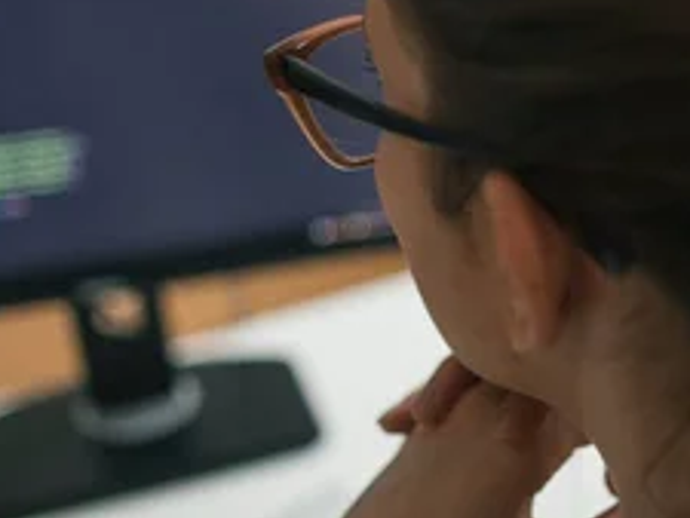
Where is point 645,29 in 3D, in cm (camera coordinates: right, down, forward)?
(9, -7, 44)

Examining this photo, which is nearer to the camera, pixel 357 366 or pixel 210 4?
pixel 210 4

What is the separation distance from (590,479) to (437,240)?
0.40 m

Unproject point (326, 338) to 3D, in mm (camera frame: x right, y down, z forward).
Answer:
(-14, 62, 1157)

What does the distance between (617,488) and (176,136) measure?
0.45 m

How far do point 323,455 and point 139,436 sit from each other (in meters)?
0.13

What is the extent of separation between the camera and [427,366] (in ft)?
3.65

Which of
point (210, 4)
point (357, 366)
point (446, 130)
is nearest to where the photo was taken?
point (446, 130)

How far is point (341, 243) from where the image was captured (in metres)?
1.04

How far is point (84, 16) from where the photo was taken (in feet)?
3.03

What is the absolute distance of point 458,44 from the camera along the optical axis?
51 cm

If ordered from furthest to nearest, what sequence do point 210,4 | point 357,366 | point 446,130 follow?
point 357,366 → point 210,4 → point 446,130

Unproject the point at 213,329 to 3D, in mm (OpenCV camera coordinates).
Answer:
(-117, 64, 1350)

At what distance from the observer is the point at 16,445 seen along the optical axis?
1.04 m

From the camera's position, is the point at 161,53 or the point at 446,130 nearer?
the point at 446,130

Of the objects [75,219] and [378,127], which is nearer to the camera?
[378,127]

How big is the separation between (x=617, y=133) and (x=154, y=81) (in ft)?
1.78

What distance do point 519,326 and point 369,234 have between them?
1.51 feet

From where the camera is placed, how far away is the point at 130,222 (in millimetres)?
996

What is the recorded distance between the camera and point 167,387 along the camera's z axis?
107 centimetres

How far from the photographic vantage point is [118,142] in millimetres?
968

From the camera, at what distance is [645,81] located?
1.46 ft

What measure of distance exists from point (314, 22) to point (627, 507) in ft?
1.50
